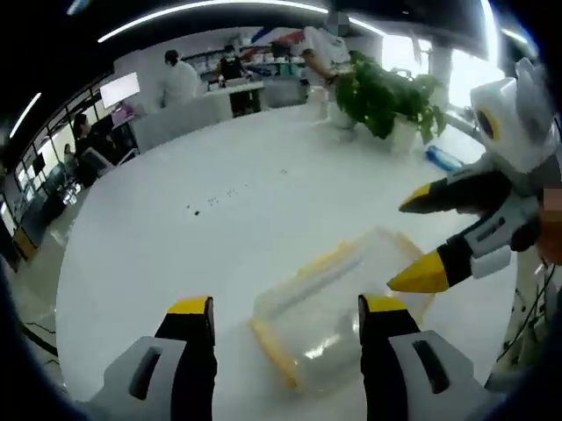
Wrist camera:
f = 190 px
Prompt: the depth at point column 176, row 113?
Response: About 67.0 cm.

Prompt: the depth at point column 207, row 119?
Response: About 77.2 cm.

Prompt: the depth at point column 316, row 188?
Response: About 37.0 cm.

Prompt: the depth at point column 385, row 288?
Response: About 21.0 cm.

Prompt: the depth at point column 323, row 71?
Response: About 98.0 cm.

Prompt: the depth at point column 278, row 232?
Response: About 29.1 cm.

